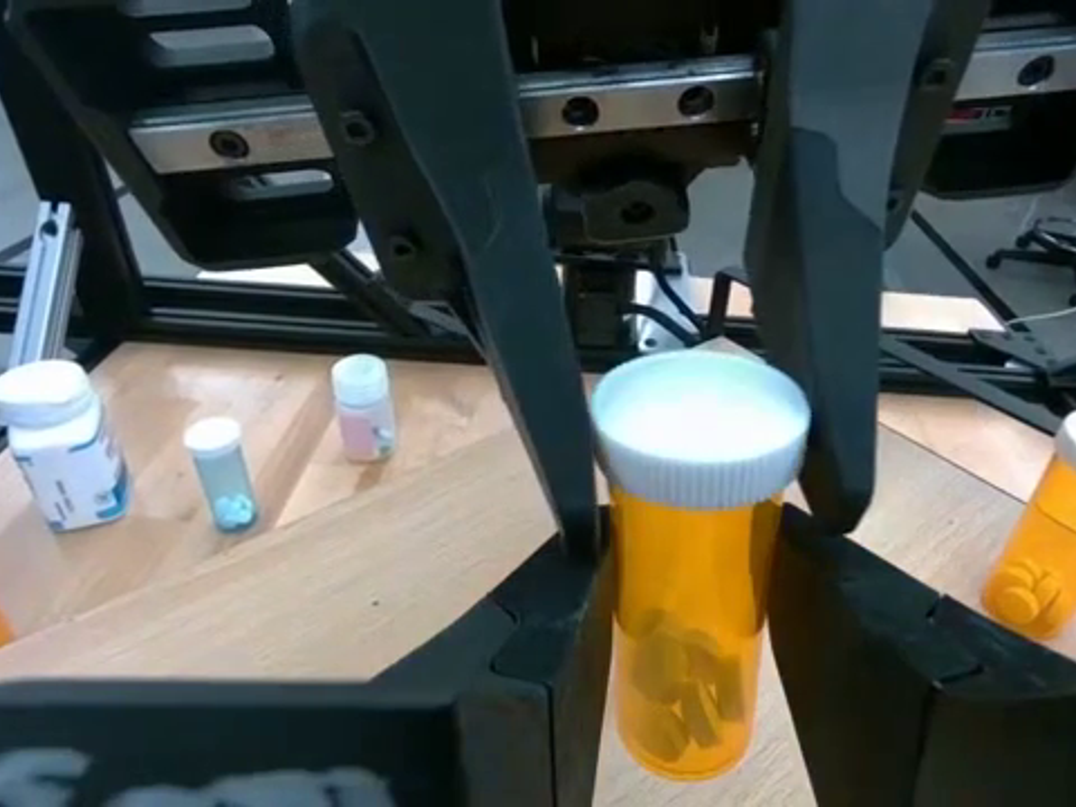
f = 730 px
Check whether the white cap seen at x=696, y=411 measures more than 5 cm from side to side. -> Nope
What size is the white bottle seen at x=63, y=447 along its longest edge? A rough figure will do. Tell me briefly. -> It comes to about 9 cm.
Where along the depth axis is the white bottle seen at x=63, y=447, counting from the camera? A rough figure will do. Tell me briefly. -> I'd estimate 36 cm.
